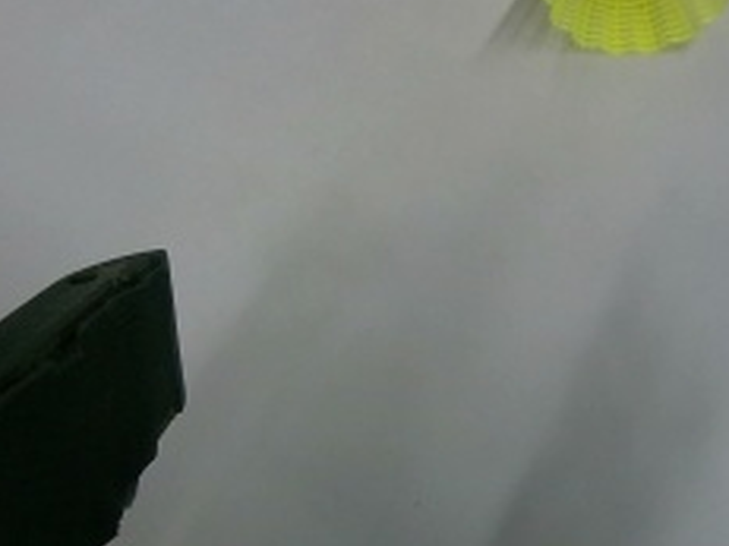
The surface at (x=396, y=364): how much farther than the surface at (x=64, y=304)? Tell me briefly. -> By about 11.7cm.
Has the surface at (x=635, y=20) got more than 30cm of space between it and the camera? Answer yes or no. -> No
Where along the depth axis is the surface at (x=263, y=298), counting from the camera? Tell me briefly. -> Somewhere near 21.3cm.
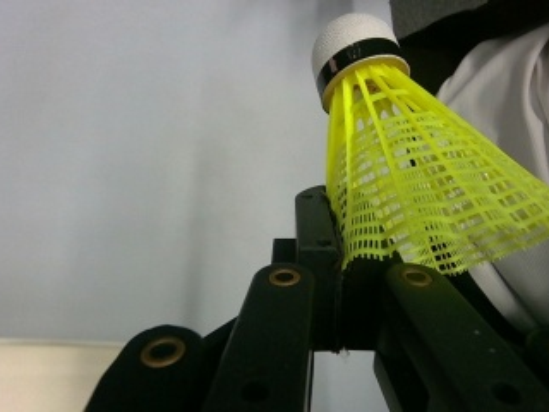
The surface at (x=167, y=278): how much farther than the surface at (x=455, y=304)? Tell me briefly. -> By about 24.7cm.
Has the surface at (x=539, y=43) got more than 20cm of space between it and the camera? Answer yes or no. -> Yes
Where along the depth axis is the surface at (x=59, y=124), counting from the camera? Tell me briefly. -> Somewhere near 35.2cm.
